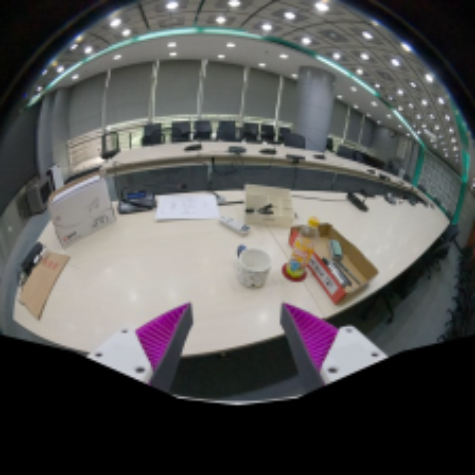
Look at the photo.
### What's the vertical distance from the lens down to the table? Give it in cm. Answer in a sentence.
It's 44.3 cm up.

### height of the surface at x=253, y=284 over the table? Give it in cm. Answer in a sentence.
Its height is 1.6 cm.

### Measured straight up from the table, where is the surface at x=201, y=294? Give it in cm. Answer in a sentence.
Its height is 0.0 cm.

